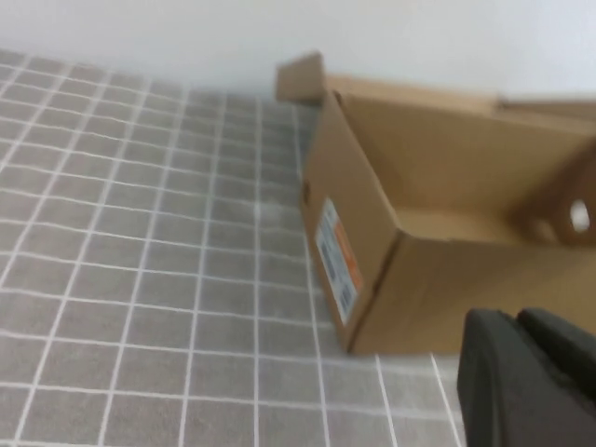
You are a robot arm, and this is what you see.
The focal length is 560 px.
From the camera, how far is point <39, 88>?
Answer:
63 cm
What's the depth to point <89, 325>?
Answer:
41 cm
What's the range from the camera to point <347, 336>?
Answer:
43 cm
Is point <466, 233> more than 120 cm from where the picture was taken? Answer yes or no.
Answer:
no
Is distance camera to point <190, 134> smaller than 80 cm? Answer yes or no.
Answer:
yes
